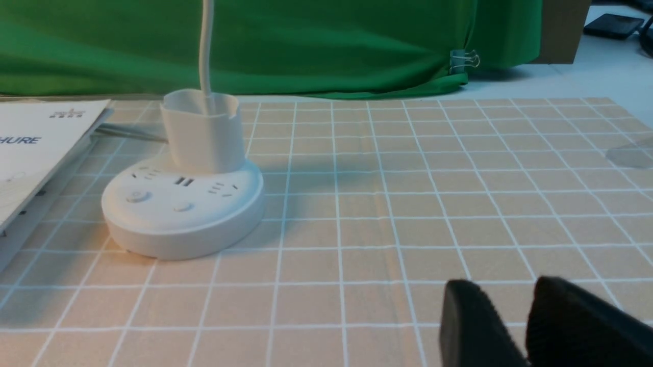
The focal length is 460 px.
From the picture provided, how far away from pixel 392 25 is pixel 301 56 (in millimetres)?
127

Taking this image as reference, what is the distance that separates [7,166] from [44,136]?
5.6cm

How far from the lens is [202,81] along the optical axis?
0.40 metres

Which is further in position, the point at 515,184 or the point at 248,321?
the point at 515,184

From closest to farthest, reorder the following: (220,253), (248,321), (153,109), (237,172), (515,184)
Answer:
(248,321), (220,253), (237,172), (515,184), (153,109)

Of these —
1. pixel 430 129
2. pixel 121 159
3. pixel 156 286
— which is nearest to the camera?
pixel 156 286

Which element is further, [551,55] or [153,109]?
[551,55]

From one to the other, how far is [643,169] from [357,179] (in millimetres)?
299

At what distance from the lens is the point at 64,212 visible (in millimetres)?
412

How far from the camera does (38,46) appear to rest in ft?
1.98

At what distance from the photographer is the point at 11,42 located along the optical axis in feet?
1.97

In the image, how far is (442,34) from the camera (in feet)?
2.02

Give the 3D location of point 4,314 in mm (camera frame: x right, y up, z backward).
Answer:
(-220, -86, -316)

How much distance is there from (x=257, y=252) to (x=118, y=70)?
392 millimetres

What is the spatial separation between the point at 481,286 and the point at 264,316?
160mm

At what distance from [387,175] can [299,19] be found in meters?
0.27

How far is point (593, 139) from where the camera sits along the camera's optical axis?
21.05 inches

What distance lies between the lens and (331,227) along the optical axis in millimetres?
398

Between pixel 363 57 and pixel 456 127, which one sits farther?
pixel 363 57

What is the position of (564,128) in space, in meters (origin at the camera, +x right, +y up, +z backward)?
(0.287, 0.072, -0.559)

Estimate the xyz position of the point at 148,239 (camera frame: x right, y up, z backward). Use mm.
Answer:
(-135, -39, -352)

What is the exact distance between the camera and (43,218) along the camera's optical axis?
404 mm

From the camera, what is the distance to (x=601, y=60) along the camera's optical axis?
76.8cm
